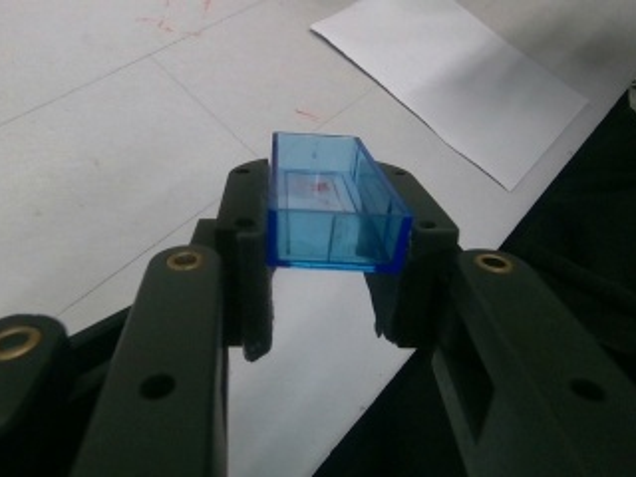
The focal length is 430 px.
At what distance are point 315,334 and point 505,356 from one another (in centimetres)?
11.9

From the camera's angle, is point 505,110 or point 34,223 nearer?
point 34,223

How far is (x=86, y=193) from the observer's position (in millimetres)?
179

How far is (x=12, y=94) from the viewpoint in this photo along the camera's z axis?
0.627 ft

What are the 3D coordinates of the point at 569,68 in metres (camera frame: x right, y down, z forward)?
(0.171, -0.116, 0.306)

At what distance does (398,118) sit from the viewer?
0.246 meters

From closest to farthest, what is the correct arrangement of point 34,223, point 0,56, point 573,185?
point 34,223
point 0,56
point 573,185

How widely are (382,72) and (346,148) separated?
0.145 m

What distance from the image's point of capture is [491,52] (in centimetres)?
29.3

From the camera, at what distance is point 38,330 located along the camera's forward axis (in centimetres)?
6.1

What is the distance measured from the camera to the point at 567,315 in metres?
0.071

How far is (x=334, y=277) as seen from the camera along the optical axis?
0.191 metres

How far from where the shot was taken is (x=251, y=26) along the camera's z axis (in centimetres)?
25.1

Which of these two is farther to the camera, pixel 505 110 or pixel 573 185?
pixel 573 185

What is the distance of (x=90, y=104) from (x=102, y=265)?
86 millimetres

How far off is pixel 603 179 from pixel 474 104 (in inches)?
5.77

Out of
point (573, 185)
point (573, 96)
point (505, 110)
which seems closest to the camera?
point (505, 110)

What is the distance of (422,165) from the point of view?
0.234 m

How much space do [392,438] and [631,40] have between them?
0.350m

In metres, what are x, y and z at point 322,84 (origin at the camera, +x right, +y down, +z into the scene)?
(0.002, -0.087, 0.244)

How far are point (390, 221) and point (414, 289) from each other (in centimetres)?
1.5

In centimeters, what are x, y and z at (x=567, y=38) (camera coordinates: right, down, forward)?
(17.8, -14.4, 32.2)

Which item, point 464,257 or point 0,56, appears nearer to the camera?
point 464,257
